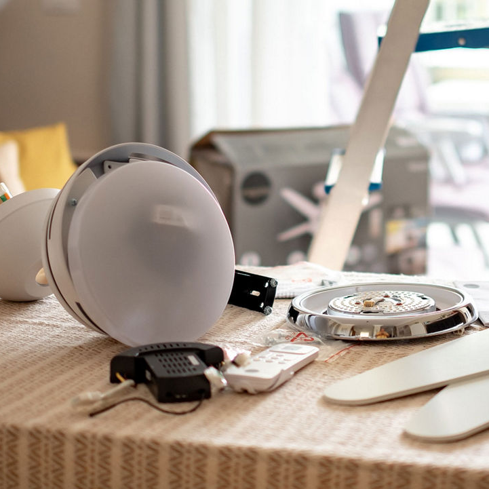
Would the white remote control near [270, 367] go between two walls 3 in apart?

Yes

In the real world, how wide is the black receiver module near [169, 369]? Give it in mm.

It measures about 59 mm.

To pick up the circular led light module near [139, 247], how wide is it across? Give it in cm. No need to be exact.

About 23 cm.

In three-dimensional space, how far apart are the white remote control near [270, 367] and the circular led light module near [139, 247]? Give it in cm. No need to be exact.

They're about 20 cm apart.

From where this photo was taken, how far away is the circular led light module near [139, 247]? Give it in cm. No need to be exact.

Estimated at 135 cm.

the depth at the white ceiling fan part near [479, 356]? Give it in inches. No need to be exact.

Depth: 52 in.

